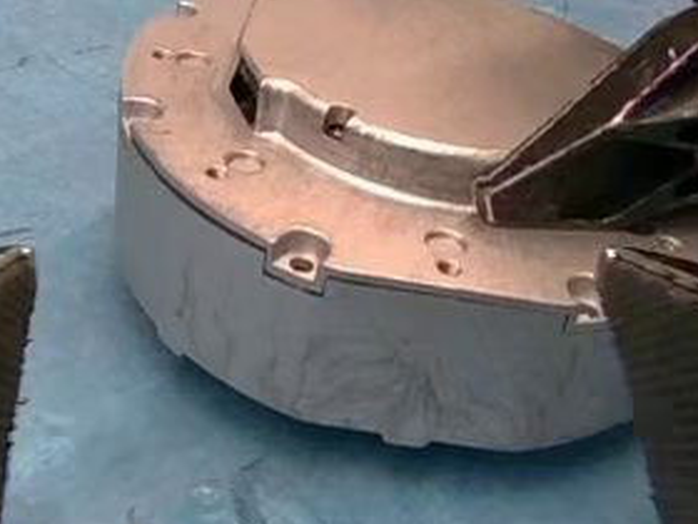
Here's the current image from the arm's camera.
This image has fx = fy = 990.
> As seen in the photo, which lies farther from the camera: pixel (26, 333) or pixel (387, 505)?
pixel (387, 505)
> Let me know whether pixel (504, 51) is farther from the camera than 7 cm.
yes
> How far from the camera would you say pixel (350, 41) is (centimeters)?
14.1
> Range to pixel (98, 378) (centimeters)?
14.0
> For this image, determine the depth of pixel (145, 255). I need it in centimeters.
13.1
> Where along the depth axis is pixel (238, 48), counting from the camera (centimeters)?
14.9
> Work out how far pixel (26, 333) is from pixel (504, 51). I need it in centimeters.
8.0
